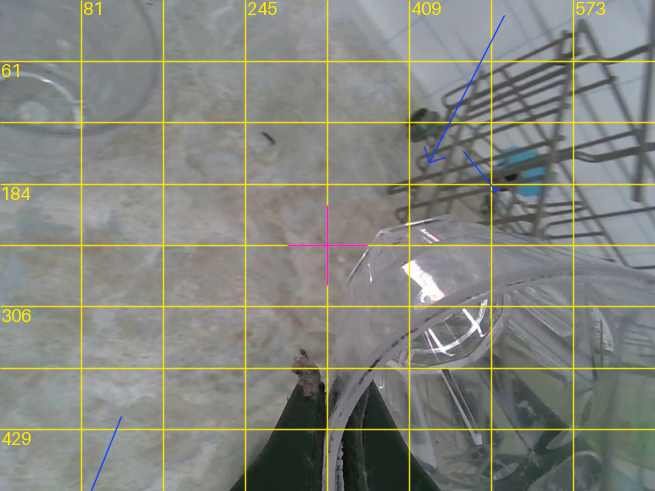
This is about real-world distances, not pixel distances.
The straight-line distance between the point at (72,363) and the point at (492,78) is 0.446m.
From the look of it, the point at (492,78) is 0.426m from the camera.
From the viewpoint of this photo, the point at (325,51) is 0.361m away.
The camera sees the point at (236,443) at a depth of 0.266m.
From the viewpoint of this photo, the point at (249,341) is 0.281m away.
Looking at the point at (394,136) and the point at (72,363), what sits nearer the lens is the point at (72,363).
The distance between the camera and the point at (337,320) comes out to 0.331m.
